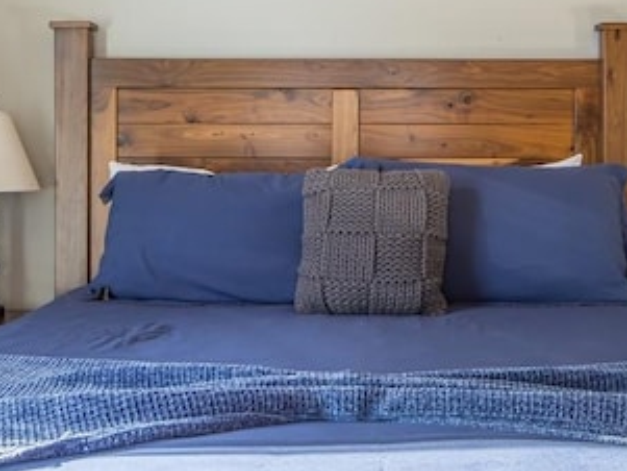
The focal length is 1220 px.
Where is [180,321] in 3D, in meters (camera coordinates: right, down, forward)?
(-0.28, 0.18, 2.57)

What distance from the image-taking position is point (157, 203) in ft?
10.0

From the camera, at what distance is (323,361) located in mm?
2042

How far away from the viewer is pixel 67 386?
5.79ft

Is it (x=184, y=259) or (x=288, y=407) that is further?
(x=184, y=259)

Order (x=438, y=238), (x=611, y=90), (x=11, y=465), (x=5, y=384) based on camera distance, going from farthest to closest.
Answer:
(x=611, y=90), (x=438, y=238), (x=5, y=384), (x=11, y=465)

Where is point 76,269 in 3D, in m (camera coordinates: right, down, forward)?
(-0.68, 0.10, 3.53)

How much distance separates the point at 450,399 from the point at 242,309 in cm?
122

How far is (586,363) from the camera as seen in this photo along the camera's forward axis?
80.0 inches

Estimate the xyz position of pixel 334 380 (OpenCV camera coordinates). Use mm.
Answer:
(29, 201, 1697)

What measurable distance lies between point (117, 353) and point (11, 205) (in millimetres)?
1593

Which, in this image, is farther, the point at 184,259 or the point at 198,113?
the point at 198,113

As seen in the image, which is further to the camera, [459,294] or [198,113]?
[198,113]

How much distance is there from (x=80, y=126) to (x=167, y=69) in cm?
30

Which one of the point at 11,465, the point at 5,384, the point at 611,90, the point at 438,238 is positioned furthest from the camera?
the point at 611,90

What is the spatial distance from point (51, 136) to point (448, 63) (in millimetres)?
1171

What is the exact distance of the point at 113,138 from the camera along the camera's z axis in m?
3.53

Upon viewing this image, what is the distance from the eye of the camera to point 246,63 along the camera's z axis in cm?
350

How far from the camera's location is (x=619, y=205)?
3058 millimetres

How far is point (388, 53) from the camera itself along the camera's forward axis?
11.6ft

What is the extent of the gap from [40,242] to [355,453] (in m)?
2.30

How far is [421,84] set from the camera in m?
3.48

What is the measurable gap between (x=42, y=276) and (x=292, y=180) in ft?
3.15
